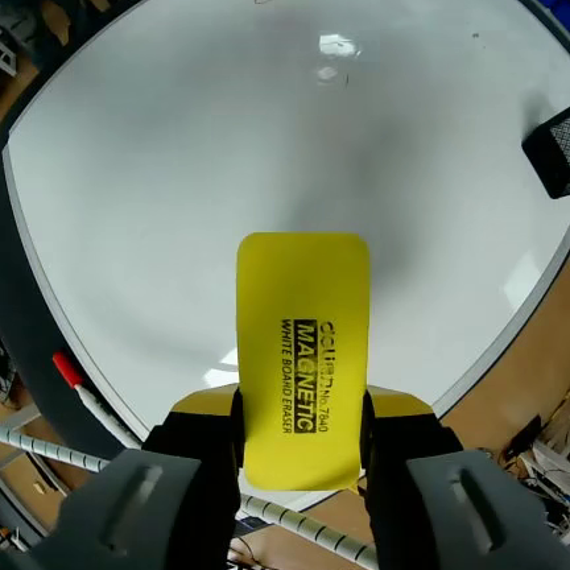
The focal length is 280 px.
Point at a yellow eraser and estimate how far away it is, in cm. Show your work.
Location: (302, 283)
Opposite edges: (239, 361), (366, 361)
Size in the image = 366 − 239 = 127 px
Real size ≈ 4.3 cm
Depth = focal length × real size ÷ size in the image = 280 × 4.3 ÷ 127 = 9.5 cm
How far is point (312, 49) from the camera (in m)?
0.195
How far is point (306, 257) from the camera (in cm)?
9.4
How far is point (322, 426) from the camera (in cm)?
8.7
